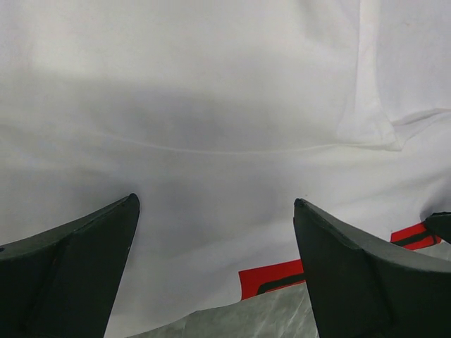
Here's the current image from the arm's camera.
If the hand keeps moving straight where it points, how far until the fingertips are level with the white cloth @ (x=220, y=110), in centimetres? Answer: 5 cm.
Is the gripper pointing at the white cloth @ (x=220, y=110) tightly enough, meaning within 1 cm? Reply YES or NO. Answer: NO.
